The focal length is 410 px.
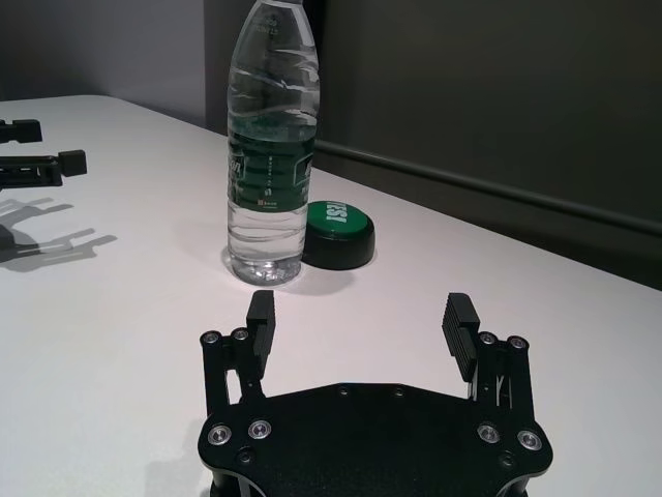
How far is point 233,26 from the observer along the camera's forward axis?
699 millimetres

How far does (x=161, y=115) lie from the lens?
74.3 cm

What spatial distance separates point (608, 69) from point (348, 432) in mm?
875

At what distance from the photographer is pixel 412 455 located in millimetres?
97

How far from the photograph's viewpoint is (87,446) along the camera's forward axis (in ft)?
0.68

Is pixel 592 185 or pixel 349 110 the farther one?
pixel 349 110

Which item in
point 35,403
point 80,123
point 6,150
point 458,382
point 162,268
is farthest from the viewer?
point 80,123

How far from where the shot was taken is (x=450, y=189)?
93.2 cm

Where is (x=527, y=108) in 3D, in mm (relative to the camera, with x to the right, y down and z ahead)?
(384, -288, 804)

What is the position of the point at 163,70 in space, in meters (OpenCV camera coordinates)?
(-0.303, -0.325, 0.724)

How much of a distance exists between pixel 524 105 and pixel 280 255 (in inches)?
27.42

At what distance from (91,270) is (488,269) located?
1.224 feet

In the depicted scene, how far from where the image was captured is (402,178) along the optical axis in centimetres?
96.9

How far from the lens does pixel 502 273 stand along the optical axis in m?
0.42

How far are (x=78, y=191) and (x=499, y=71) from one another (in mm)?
759

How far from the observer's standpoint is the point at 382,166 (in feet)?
2.92

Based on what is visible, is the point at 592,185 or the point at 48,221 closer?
the point at 48,221

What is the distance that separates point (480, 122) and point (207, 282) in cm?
72.5

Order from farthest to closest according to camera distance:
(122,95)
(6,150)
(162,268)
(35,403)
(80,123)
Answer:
(122,95) → (80,123) → (6,150) → (162,268) → (35,403)

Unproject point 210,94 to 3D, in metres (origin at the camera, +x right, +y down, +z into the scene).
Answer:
(-0.218, -0.280, 0.719)

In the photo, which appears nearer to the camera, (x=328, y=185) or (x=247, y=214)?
(x=247, y=214)

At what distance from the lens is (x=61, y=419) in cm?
21.7

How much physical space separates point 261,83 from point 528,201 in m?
0.66
